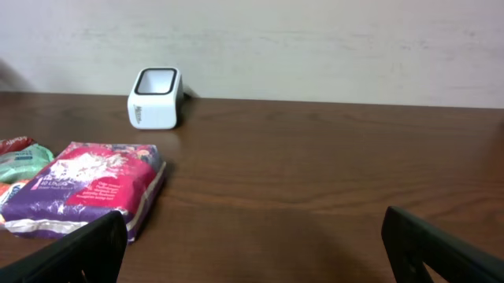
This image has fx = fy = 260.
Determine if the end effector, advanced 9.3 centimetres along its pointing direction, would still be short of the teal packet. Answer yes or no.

yes

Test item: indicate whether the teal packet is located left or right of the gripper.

left

